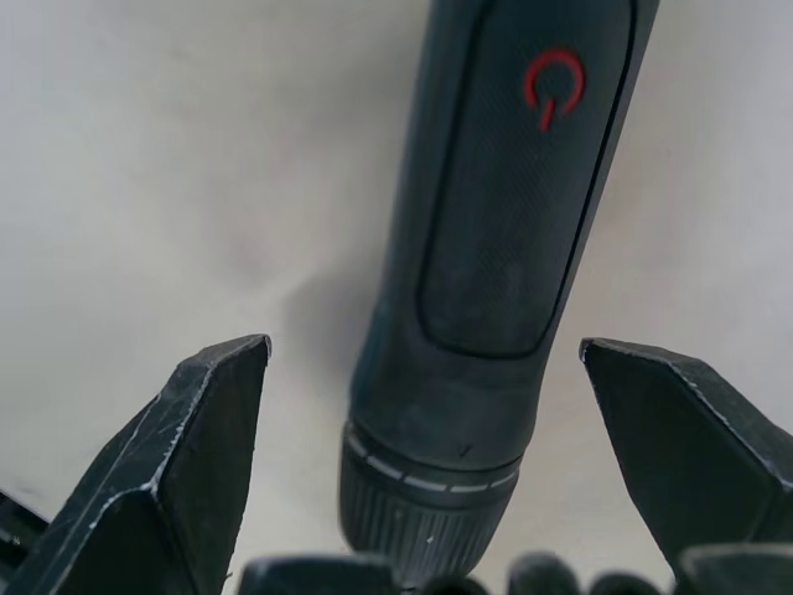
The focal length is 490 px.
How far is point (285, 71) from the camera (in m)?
0.099
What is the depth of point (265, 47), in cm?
9.7
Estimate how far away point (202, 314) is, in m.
0.115
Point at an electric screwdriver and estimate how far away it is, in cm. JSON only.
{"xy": [524, 87], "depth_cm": 7.1}
